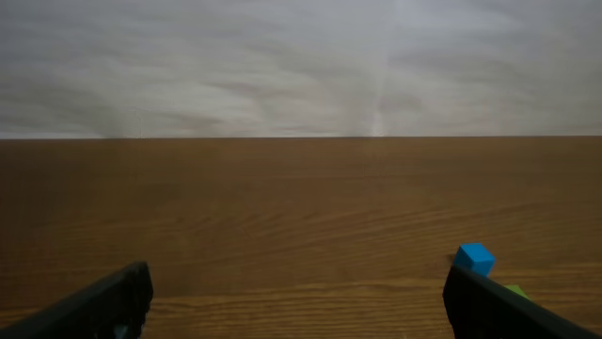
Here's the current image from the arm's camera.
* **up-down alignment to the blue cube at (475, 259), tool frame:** 0.156 m down
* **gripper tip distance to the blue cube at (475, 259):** 0.305 m
